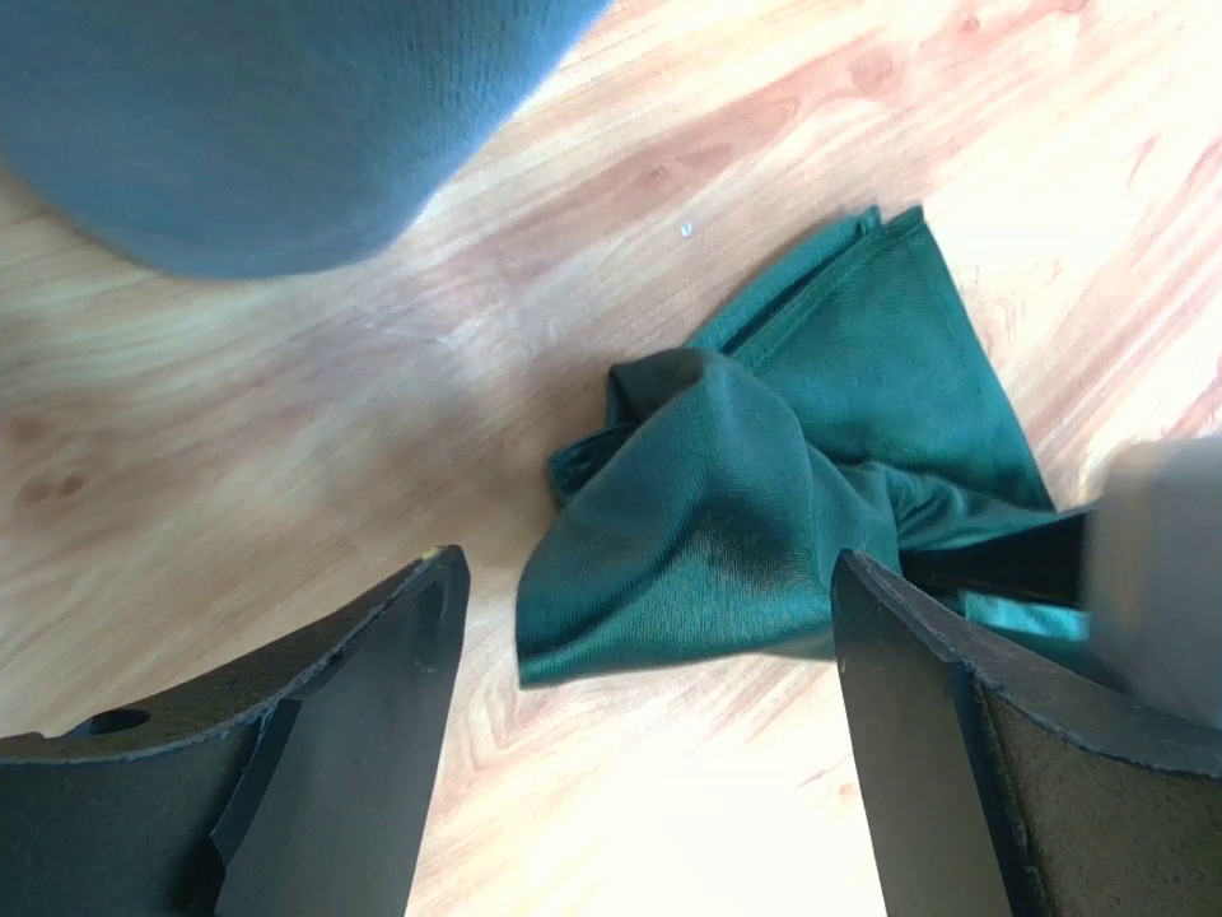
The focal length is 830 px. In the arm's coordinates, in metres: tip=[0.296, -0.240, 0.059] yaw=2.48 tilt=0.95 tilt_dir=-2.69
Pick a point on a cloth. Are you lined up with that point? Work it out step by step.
Cloth: at (728, 479)
Spot straight below the gripper: (572, 547)
Offset right in the image ≈ 0.026 m
Offset up in the image ≈ 0.015 m
Image right, in the arm's axes = (cos(yaw), sin(yaw)) = (cos(2.48), sin(2.48)) = (-0.789, 0.614)
Image up, in the arm's axes = (-sin(yaw), cos(yaw)) = (-0.614, -0.789)
Move = offset right · image right + offset up · image up = 0.026 · (-0.789, 0.614) + 0.015 · (-0.614, -0.789) = (-0.030, 0.004) m
New position = tip + move = (0.296, -0.240) + (-0.030, 0.004) = (0.266, -0.236) m
Length of the move = √((-0.030)² + 0.004²) = 0.030 m
Lined up (within 0.02 m)? 0.030 ≥ 0.02, so no
